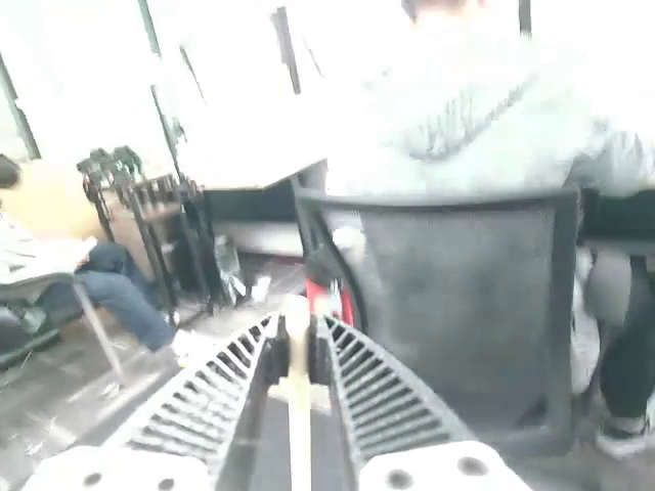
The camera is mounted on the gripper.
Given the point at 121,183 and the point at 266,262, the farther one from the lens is the point at 266,262.
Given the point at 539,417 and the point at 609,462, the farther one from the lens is the point at 609,462.
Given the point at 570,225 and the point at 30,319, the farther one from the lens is the point at 30,319.
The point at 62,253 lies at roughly 1.91 m from the camera.
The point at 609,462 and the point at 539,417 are 0.74 m apart.
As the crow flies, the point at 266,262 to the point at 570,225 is 2.51 m.
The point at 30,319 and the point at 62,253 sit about 0.32 m from each other.
